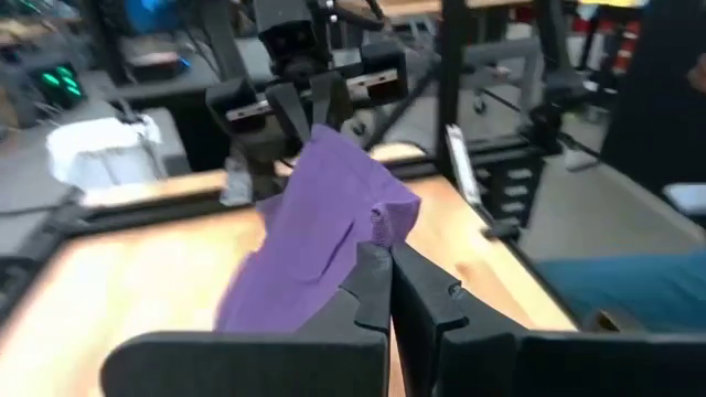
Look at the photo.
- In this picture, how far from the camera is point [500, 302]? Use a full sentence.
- The camera sees point [500, 302] at a depth of 464 mm.
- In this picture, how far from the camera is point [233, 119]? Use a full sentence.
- The camera sees point [233, 119] at a depth of 349 mm.
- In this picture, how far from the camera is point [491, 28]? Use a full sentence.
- The camera sees point [491, 28] at a depth of 2334 mm.
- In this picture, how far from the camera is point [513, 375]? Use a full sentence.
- The camera sees point [513, 375] at a depth of 39 mm.
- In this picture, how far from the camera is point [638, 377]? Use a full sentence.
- The camera sees point [638, 377] at a depth of 35 mm.
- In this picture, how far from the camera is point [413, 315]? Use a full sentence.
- The camera sees point [413, 315] at a depth of 79 mm.
